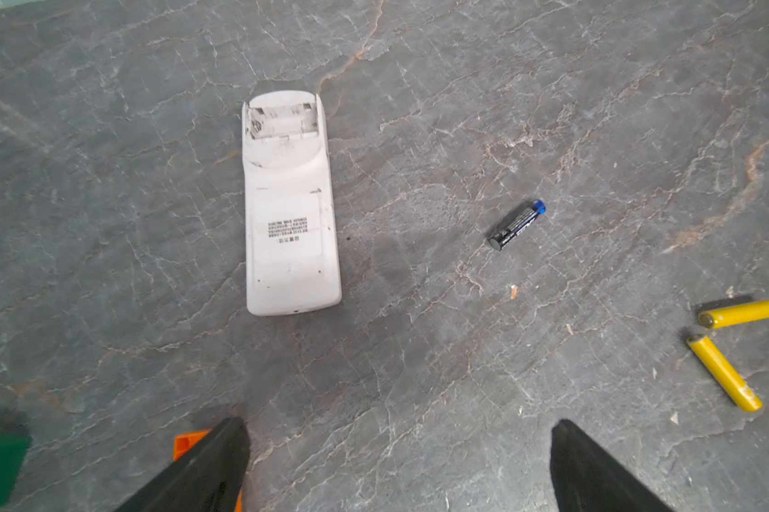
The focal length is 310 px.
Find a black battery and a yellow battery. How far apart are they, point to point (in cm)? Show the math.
Black battery: pixel (521, 221), depth ≈ 20.0 cm
Yellow battery: pixel (701, 343), depth ≈ 18.2 cm
Gap across the image ≈ 12.2 cm
Depth gap = 20.0 − 18.2 = 1.8 cm
Straight-line distance = √(gap across the image² + depth gap²) = √(12.2² + 1.8²) = 12.3 cm
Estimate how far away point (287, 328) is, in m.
0.192
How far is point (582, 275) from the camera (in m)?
0.201
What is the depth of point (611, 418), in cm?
17.8
